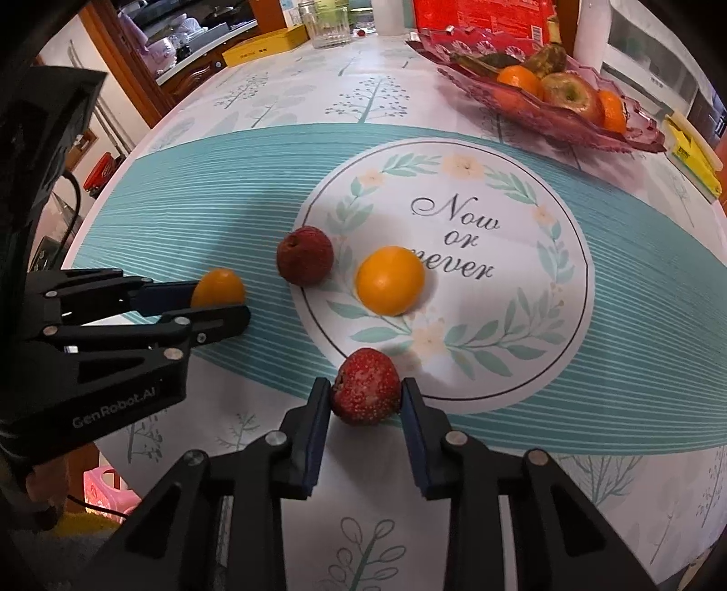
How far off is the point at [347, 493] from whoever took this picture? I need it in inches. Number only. 4.7
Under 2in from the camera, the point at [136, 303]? No
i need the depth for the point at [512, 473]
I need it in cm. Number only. 6.2
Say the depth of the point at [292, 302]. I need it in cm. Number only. 15.8
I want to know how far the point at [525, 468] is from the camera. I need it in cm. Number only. 6.1
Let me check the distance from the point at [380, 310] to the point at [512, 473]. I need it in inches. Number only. 3.6
